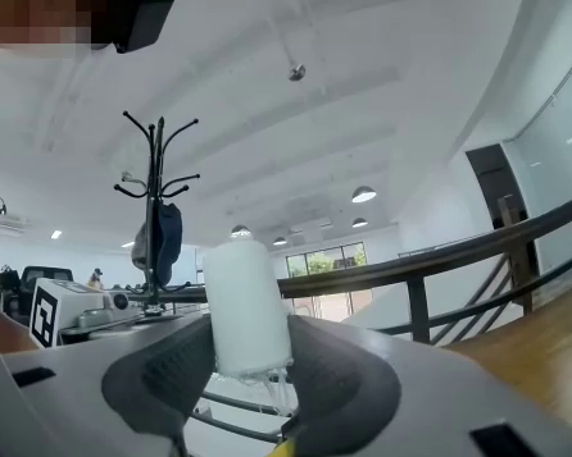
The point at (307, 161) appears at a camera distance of 18 ft.
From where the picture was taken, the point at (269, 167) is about 18 ft away.
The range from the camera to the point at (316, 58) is 9 ft.
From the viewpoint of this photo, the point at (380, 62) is 9 ft away.
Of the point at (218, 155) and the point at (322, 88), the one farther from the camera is the point at (218, 155).
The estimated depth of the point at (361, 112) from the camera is 13 ft.
